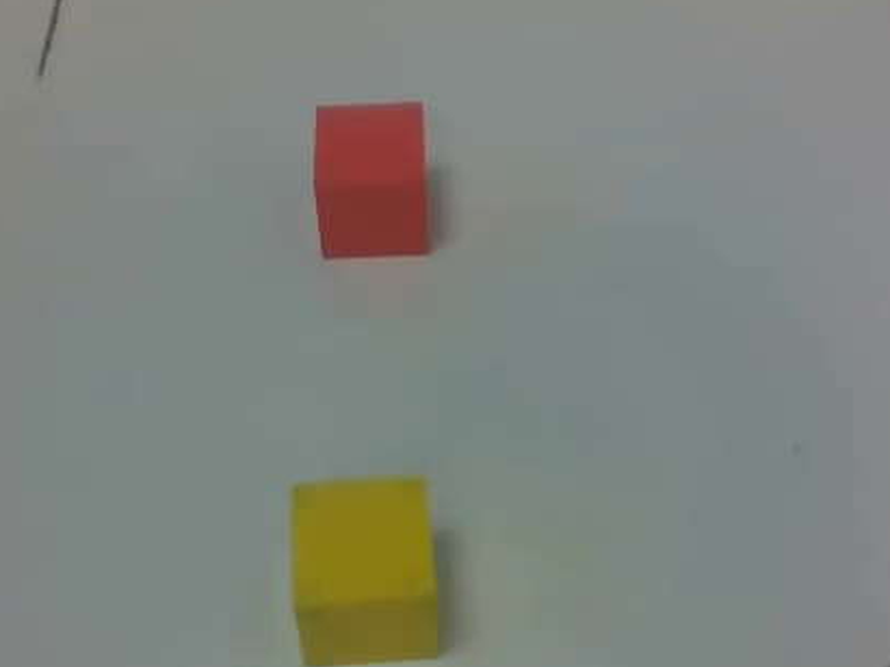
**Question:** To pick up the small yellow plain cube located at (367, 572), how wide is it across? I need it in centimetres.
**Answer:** It's about 4.0cm across.

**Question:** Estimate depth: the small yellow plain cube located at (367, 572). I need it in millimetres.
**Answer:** About 373mm.

